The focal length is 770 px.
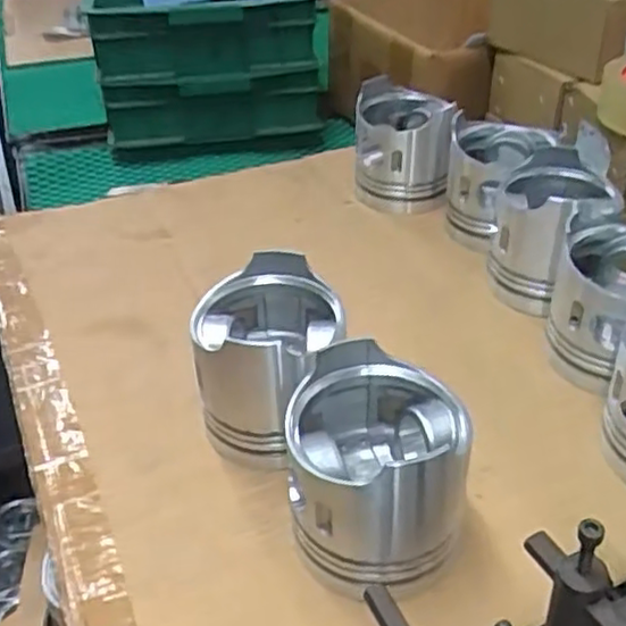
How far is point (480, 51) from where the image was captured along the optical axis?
109.8 centimetres

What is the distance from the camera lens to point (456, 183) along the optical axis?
0.774m

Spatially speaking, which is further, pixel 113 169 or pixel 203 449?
pixel 113 169

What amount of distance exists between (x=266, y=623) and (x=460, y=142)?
1.718ft

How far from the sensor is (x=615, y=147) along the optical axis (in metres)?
0.876

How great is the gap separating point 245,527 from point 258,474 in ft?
0.144

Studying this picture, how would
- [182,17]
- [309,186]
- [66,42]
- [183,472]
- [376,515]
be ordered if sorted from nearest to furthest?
[376,515] < [183,472] < [309,186] < [182,17] < [66,42]

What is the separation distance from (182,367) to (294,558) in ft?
0.687

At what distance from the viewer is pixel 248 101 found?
3.788 feet

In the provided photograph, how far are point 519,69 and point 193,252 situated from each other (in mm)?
542

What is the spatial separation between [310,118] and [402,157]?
43.3 centimetres

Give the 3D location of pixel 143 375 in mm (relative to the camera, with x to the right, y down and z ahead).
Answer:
(-138, 51, 630)

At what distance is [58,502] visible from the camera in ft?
1.728

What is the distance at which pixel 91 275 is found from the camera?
2.471 ft

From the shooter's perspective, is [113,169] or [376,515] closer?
[376,515]

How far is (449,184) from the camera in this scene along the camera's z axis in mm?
799

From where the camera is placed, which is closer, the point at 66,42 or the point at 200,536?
the point at 200,536

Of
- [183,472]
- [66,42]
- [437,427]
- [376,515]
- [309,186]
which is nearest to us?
[376,515]

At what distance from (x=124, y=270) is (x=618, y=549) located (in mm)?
508

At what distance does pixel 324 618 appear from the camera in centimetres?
44.4

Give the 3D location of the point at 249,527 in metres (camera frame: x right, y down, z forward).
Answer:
(-0.041, 0.138, 0.501)

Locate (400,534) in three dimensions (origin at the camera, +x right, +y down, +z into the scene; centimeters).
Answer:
(4.8, 12.1, 42.3)

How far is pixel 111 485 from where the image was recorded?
1.754 ft
